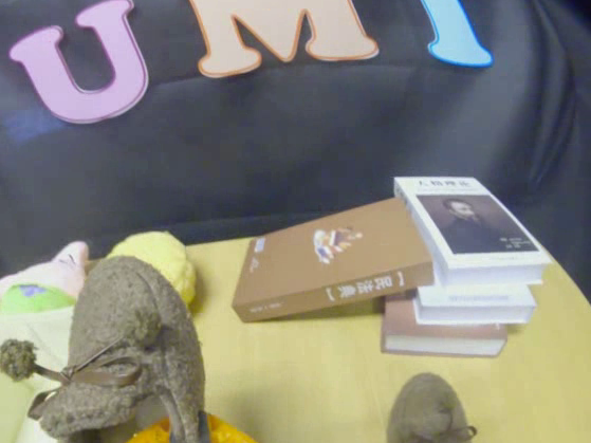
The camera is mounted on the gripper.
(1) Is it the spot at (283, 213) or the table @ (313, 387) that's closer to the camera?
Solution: The table @ (313, 387).
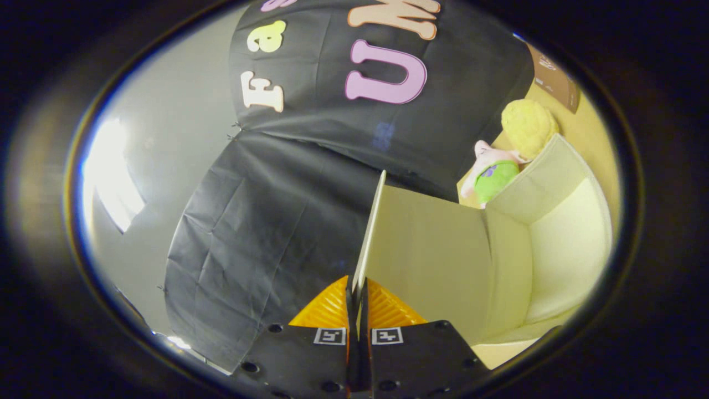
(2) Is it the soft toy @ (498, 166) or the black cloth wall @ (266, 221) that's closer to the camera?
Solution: The soft toy.
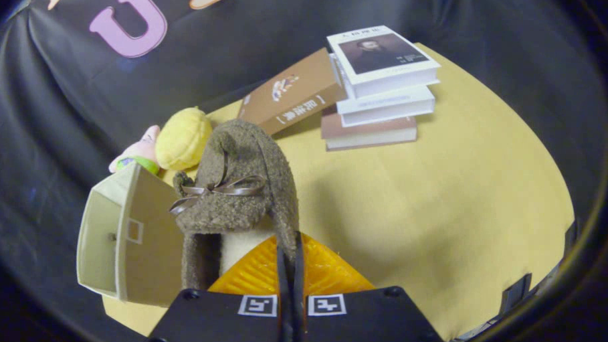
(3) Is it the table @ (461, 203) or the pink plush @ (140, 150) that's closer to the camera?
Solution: The table.
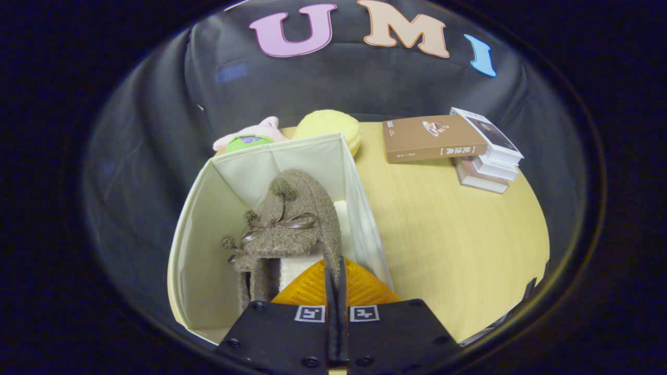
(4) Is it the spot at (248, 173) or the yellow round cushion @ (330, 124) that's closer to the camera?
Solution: The spot at (248, 173).
